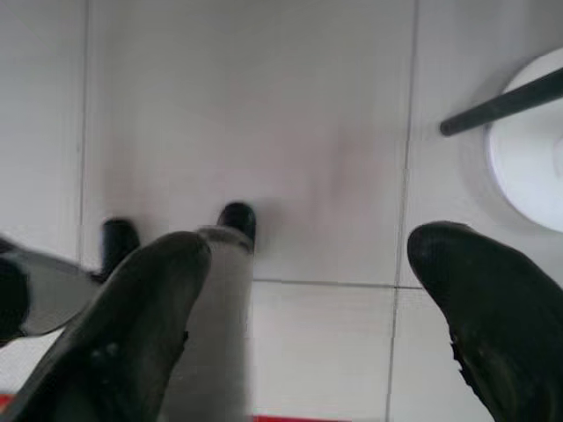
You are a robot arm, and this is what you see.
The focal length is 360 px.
If I'm looking through this camera, how far away is the surface at column 145, row 265?
a: 3.8cm
b: 7.5cm
c: 1.9cm
b: 7.5cm
Which is the far one, the surface at column 106, row 291 or the surface at column 378, row 149?
a: the surface at column 378, row 149
b: the surface at column 106, row 291
a: the surface at column 378, row 149
how far away is the surface at column 145, row 265 from the surface at column 559, row 156
a: 68.4cm
b: 150.5cm
c: 330.8cm
a: 68.4cm
